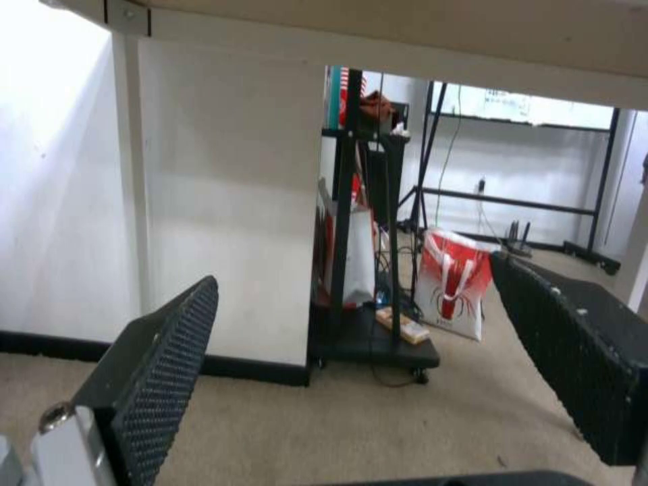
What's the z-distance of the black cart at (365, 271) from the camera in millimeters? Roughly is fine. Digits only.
1134
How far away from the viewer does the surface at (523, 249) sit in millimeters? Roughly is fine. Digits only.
2782
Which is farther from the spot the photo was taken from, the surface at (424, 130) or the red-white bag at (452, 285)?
surface at (424, 130)
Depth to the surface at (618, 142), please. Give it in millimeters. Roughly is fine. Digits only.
2561
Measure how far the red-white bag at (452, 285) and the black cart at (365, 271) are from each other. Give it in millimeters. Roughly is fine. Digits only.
414
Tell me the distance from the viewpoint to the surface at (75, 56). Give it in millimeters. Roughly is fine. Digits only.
783
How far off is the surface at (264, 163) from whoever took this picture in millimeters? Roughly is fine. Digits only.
838
